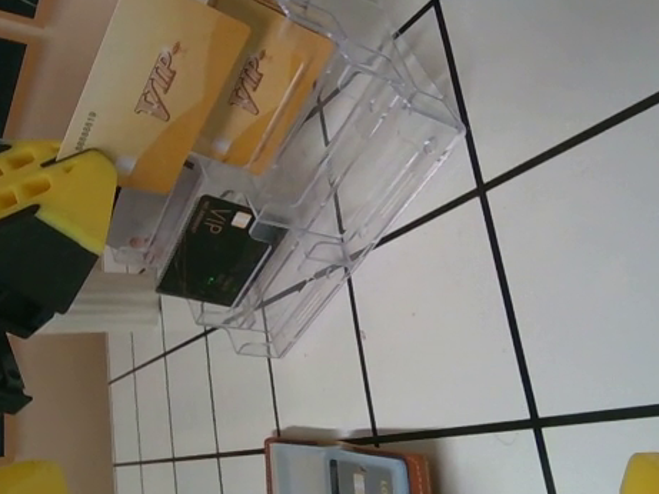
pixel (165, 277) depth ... 34.4cm
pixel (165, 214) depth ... 34.2cm
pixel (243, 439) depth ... 41.0cm
